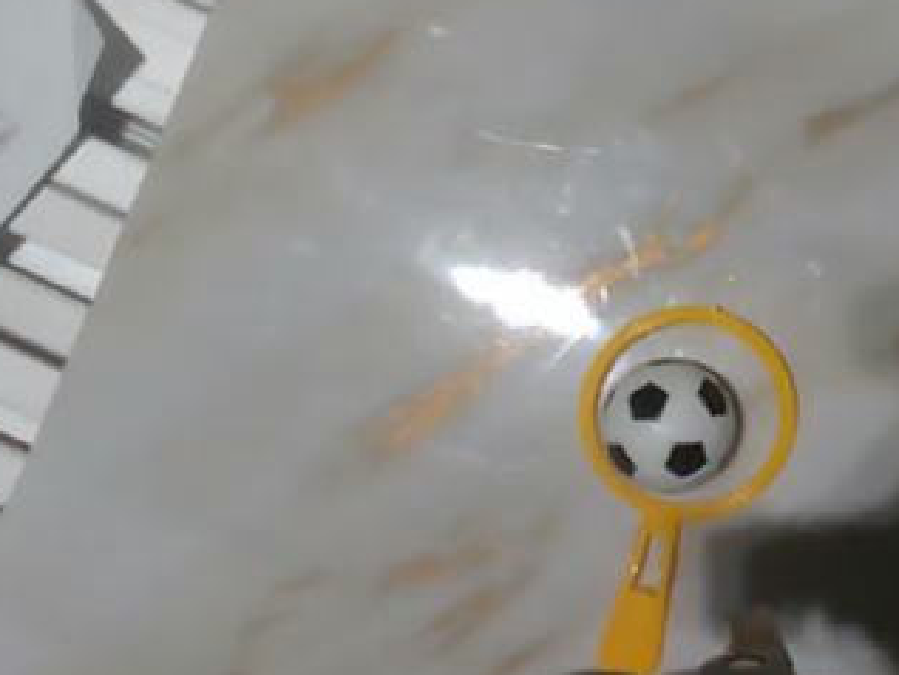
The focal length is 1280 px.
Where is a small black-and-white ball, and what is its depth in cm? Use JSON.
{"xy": [667, 426], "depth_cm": 32.3}
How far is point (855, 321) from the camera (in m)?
0.355
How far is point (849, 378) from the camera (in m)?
0.355
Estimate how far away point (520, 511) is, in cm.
36.0
